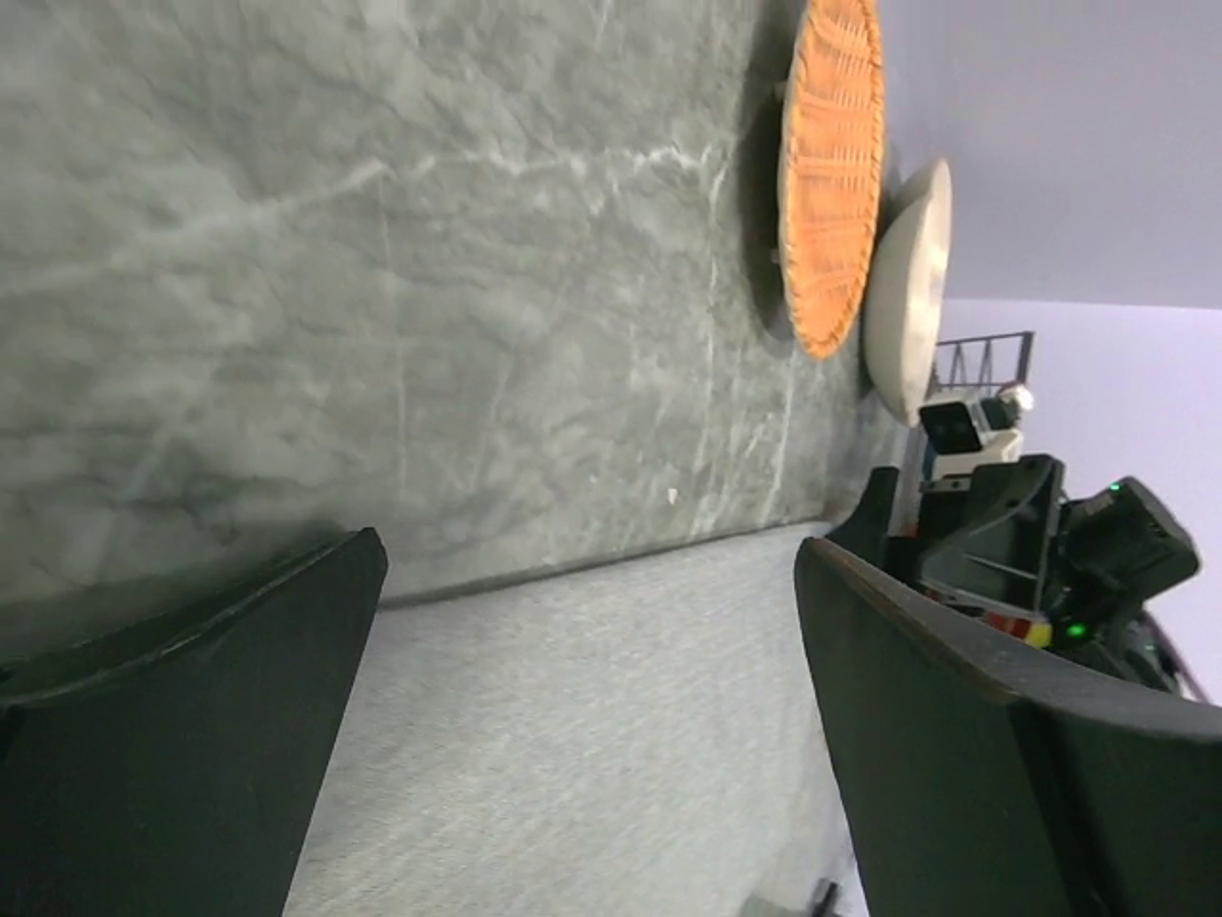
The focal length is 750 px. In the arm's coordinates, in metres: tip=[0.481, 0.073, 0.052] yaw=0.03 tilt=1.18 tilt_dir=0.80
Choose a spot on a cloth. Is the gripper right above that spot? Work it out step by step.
Cloth: pixel (573, 765)
Spot straight below the gripper: (424, 523)
Gap right in the picture ~ 0.070 m
Gap up in the picture ~ -0.100 m
Picture right, in the arm's axes = (cos(yaw), sin(yaw)) = (cos(0.03), sin(0.03)) = (1.000, 0.030)
Picture up, in the arm's axes = (-sin(yaw), cos(yaw)) = (-0.030, 1.000)
Move = gap right * picture right + gap up * picture up = 0.070 * (1.000, 0.030) + (-0.100) * (-0.030, 1.000) = (0.073, -0.098) m
Target = tip + move = (0.481, 0.073) + (0.073, -0.098) = (0.554, -0.025) m
Distance to move = sqrt(0.073**2 + (-0.098)**2) = 0.122 m
Lined up (within 0.02 m)? 0.122 >= 0.02, so no
